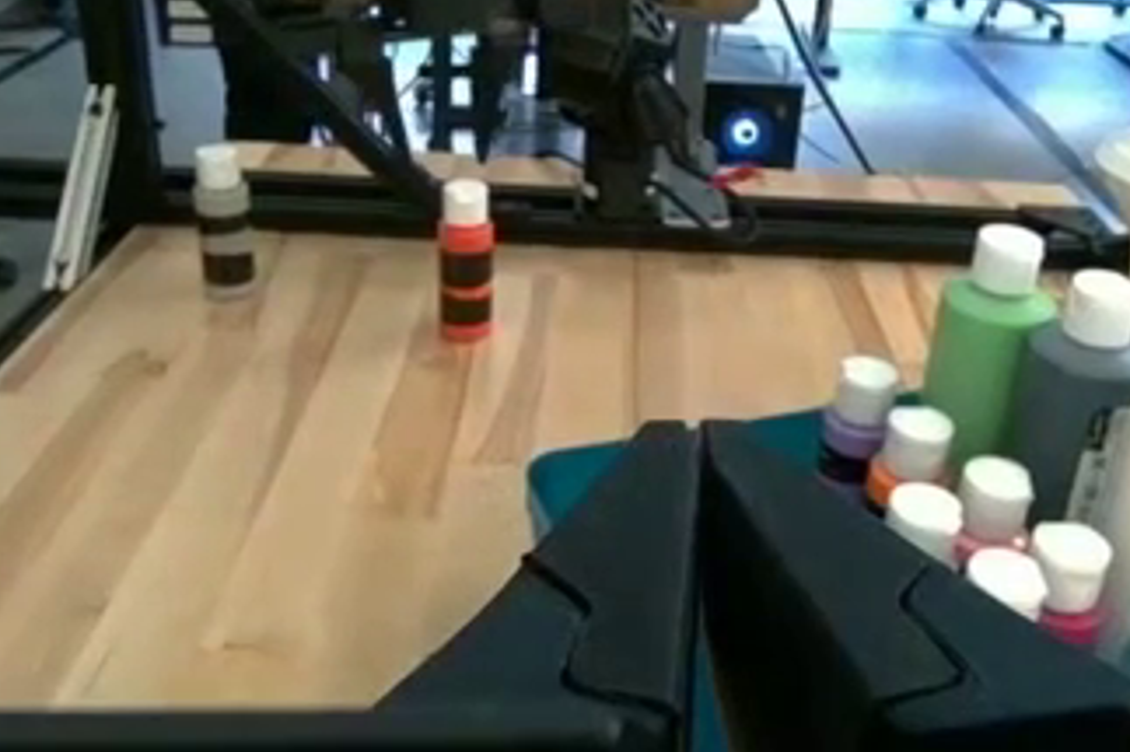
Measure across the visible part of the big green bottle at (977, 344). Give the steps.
True size: about 3.8 cm
Endpoints: (936, 328), (1020, 362)
Size in the image = sqrt((1020 - 936)^2 + (362 - 328)^2) = 91 px
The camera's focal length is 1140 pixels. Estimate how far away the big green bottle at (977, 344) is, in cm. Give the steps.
Distance = focal length * true size / size in the image = 1140 * 3.8 / 91 = 47.6 cm
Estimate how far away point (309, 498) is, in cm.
56.5
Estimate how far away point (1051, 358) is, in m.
0.452
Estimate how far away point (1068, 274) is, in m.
0.845
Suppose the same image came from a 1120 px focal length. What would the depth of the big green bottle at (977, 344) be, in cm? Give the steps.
Distance = focal length * true size / size in the image = 1120 * 3.8 / 91 = 46.8 cm
